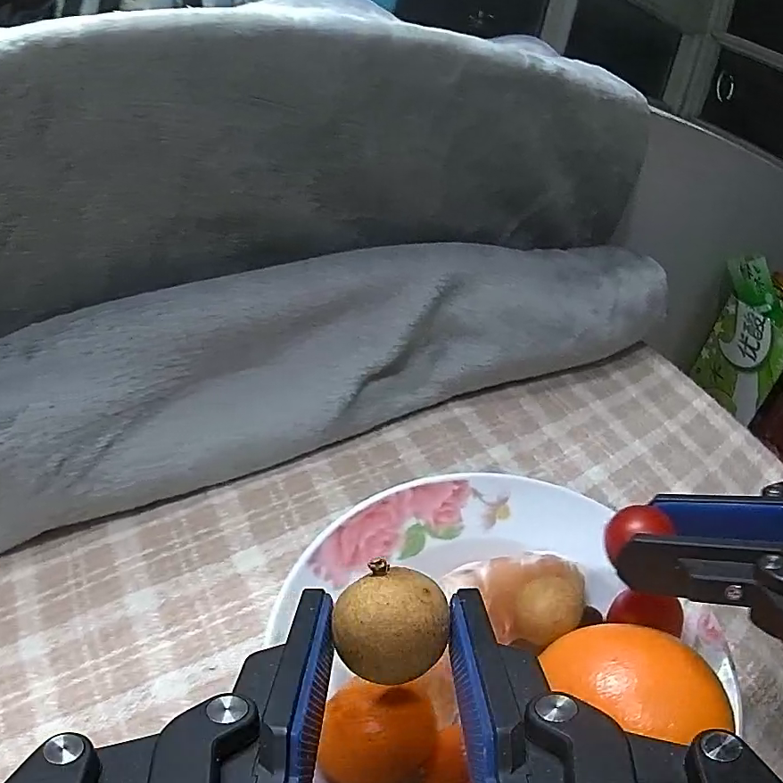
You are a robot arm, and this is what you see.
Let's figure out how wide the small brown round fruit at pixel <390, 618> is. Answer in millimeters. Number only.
25
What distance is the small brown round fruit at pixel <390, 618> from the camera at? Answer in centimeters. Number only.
10.6
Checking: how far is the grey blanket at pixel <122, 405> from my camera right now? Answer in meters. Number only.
0.205
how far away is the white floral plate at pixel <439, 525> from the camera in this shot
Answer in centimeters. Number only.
21.7
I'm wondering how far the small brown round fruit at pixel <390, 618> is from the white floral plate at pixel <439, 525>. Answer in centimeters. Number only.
11.2
